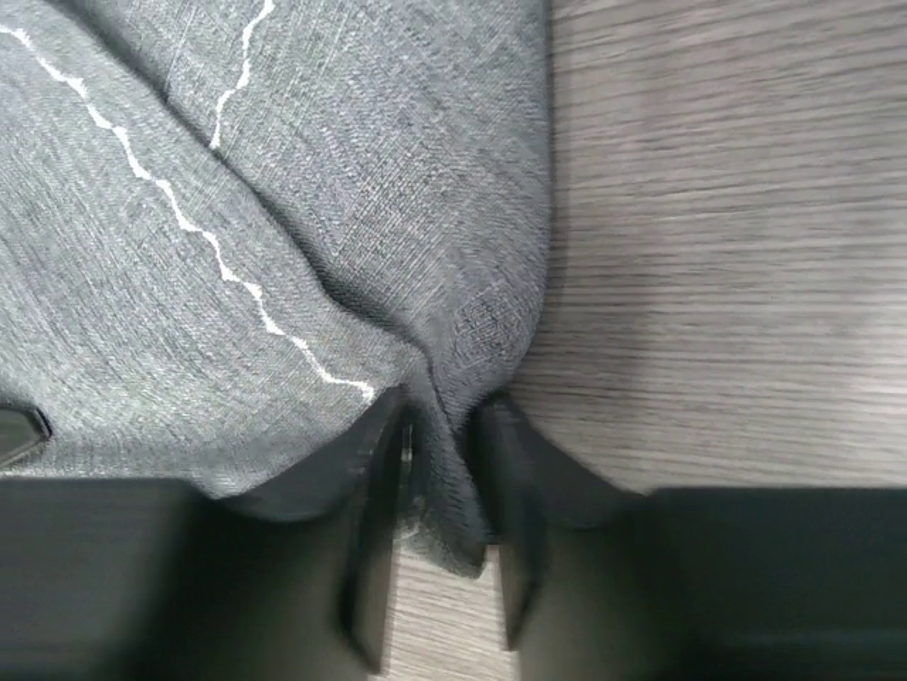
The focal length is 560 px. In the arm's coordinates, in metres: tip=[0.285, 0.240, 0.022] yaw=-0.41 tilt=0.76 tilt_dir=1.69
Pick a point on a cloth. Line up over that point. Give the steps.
Cloth: pixel (275, 206)
Going straight down, the gripper lands at: (445, 406)
Offset right in the image ≈ -0.049 m
Offset up in the image ≈ 0.052 m
Image right, in the arm's axes = (cos(yaw), sin(yaw)) = (cos(-0.41), sin(-0.41)) = (0.917, -0.399)
Image up, in the arm's axes = (-sin(yaw), cos(yaw)) = (0.399, 0.917)
Move = offset right * image right + offset up * image up = -0.049 * (0.917, -0.399) + 0.052 * (0.399, 0.917) = (-0.024, 0.067) m
Target = tip + move = (0.285, 0.240) + (-0.024, 0.067) = (0.261, 0.307) m
Length of the move = sqrt((-0.024)^2 + 0.067^2) = 0.071 m
Already lined up (within 0.02 m)? 0.071 >= 0.02, so no
